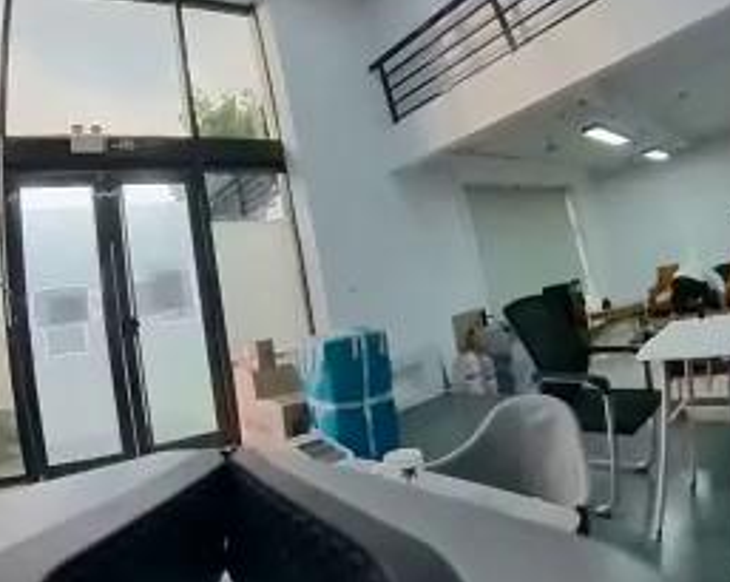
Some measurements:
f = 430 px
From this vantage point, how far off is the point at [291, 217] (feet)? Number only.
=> 12.8
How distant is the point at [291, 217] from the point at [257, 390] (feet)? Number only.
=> 5.5
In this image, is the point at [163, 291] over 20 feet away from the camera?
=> No
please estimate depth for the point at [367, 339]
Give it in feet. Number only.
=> 9.2
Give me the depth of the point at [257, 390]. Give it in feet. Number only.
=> 10.0
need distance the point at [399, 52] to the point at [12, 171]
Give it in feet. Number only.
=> 12.5
